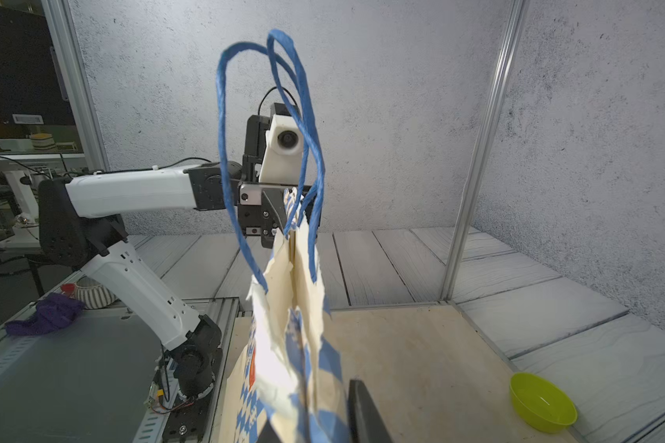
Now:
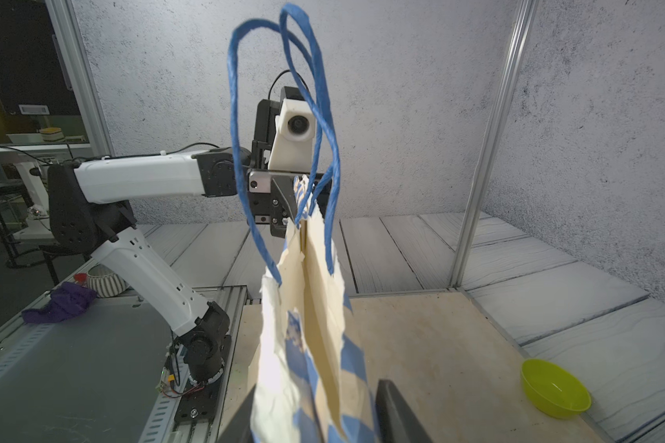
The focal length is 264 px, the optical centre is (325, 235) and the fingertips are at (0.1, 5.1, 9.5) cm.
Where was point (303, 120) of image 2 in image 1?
[292, 135]
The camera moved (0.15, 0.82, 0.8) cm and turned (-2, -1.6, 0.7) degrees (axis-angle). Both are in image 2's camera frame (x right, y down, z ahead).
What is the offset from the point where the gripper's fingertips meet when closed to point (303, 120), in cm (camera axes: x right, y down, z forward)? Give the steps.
Same point in image 1: (292, 135)
Lens distortion: small
Without the rotation = (292, 135) rotated by (2, 1.6, -0.7) degrees = (298, 125)
Parallax in x = 298 − 303 = -5 px, too small to triangulate
Estimated depth ≈ 26.0 cm
Right of the camera ≈ -2.2 cm
Down from the camera ≈ -10.6 cm
Offset = (right, down, depth) − fingertips = (-2.2, -10.6, 26.0) − (0.1, 5.1, 9.5) = (-2.3, -15.7, 16.5) cm
Between the fingers? no
